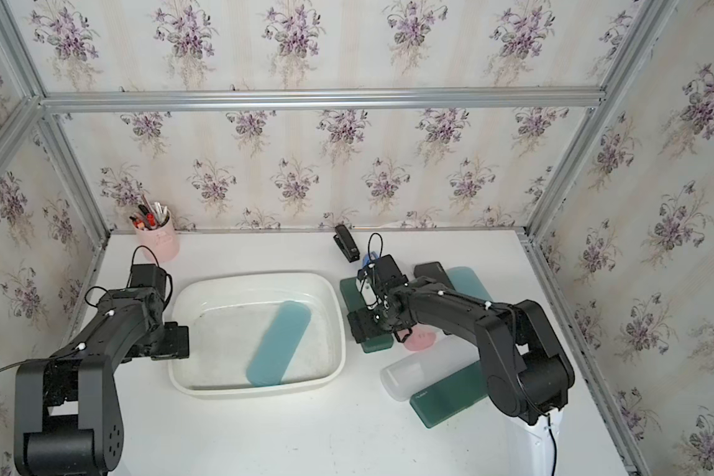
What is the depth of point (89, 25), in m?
0.865
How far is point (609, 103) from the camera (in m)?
0.965
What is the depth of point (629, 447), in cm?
91.8
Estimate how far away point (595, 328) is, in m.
1.050
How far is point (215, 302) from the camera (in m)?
1.054
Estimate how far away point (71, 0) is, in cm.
83.2
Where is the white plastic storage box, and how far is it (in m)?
(229, 314), 1.060 m
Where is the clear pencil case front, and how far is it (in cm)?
(402, 378), 94.3 cm
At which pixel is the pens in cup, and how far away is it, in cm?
(145, 220), 107.3 cm
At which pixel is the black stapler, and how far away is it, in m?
(345, 242), 1.163 m
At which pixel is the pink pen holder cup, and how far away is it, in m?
(164, 239), 1.099 m
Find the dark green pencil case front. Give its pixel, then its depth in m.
(435, 404), 0.909 m
